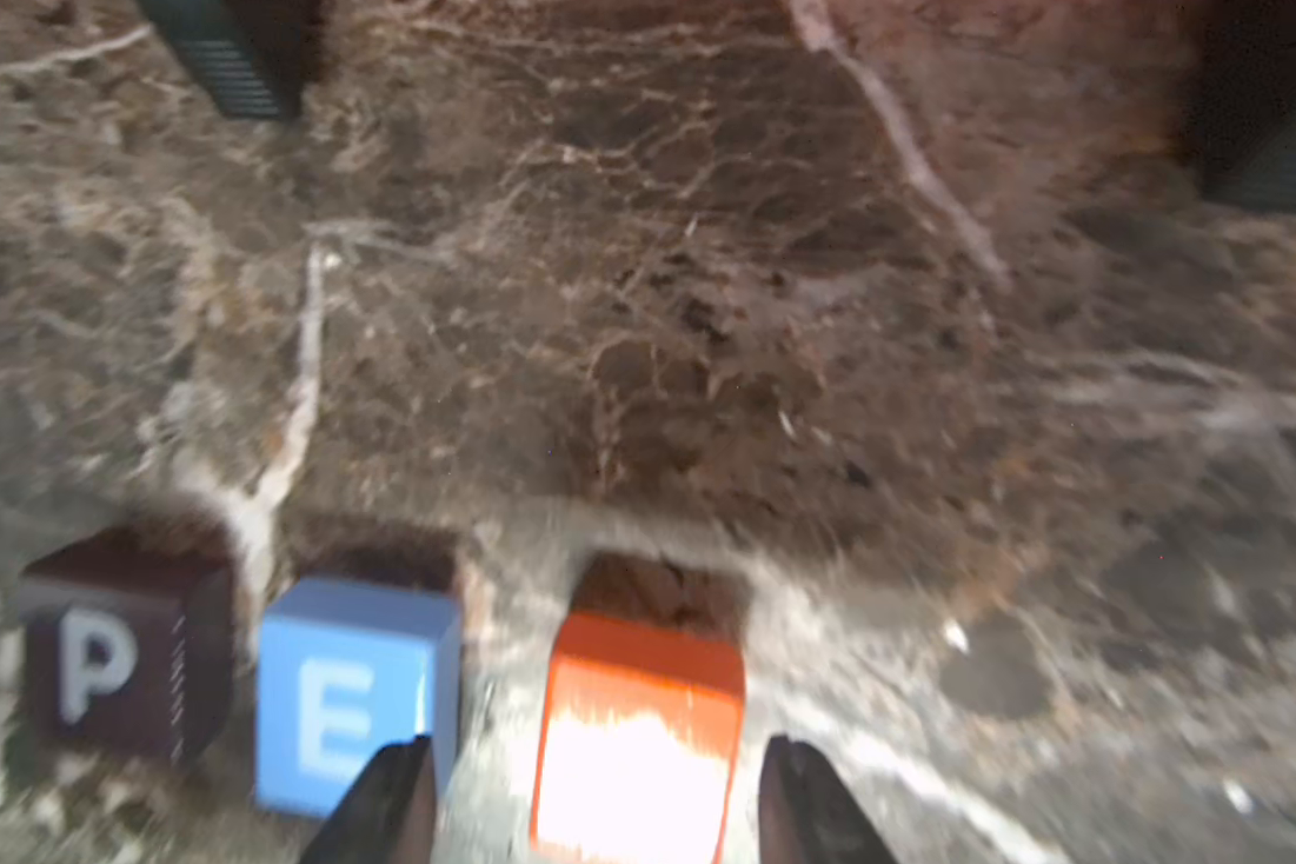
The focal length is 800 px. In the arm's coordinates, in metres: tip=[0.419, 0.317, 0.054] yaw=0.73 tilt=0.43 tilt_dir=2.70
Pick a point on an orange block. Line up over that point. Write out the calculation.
Orange block: pixel (644, 689)
Where the gripper would land: (620, 681)
Offset right in the image ≈ 0.004 m
Offset up in the image ≈ -0.001 m
Image right, in the arm's axes = (cos(yaw), sin(yaw)) = (cos(0.73), sin(0.73)) = (0.745, 0.667)
Image up, in the arm's axes = (-sin(yaw), cos(yaw)) = (-0.667, 0.745)
Move = offset right · image right + offset up · image up = 0.004 · (0.745, 0.667) + (-0.001) · (-0.667, 0.745) = (0.004, 0.002) m
Target = tip + move = (0.419, 0.317) + (0.004, 0.002) = (0.423, 0.319) m
Length of the move = √(0.004² + 0.002²) = 0.004 m
Lined up already (within 0.02 m)? 0.004 < 0.02, so yes
